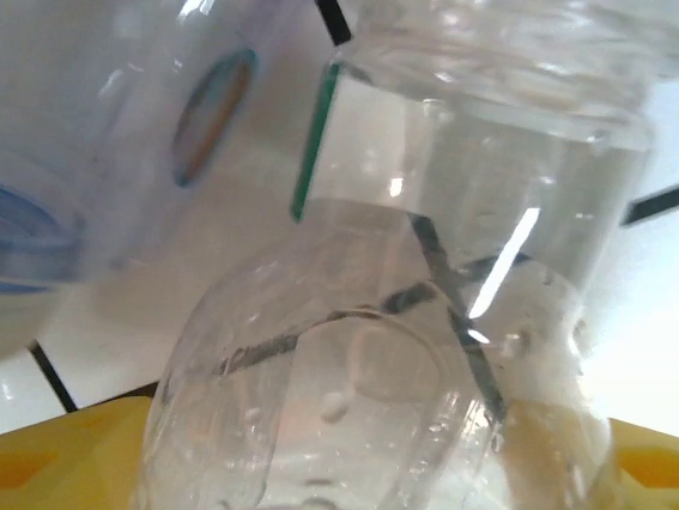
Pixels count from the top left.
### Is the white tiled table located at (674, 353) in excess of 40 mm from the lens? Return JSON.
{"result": true}

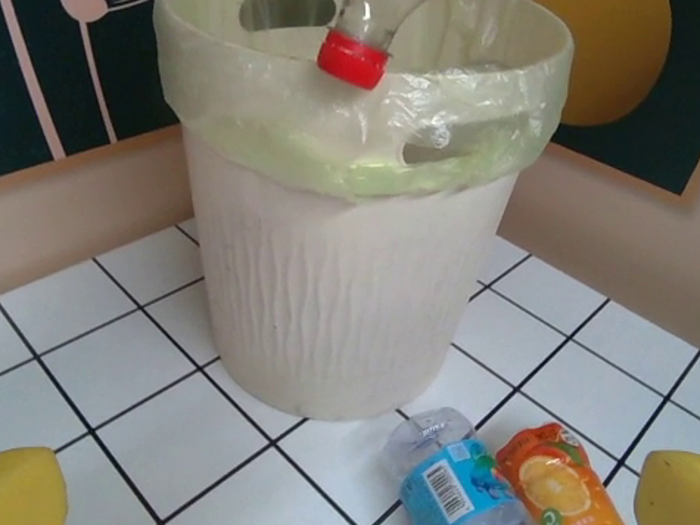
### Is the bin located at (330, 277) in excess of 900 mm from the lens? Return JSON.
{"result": false}

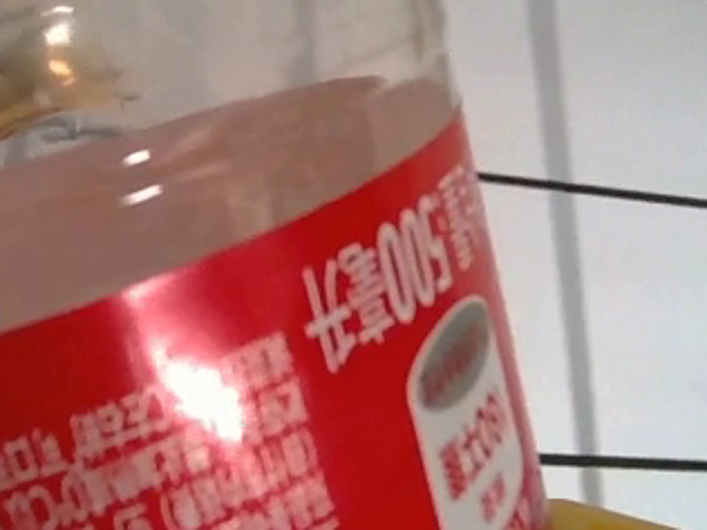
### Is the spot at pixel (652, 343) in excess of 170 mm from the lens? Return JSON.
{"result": true}

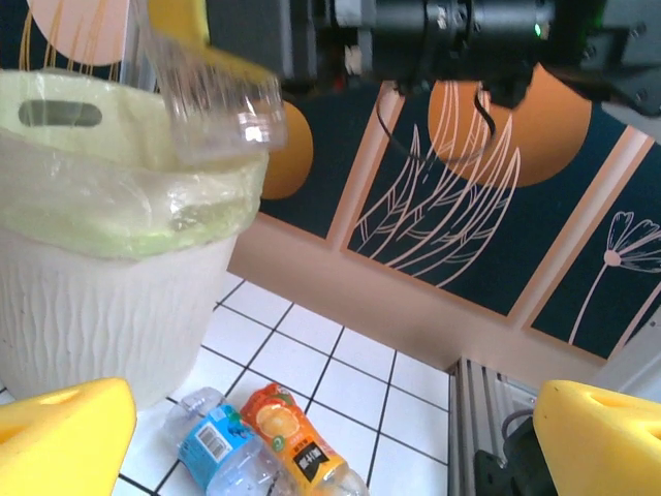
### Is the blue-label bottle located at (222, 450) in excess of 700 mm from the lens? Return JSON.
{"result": false}

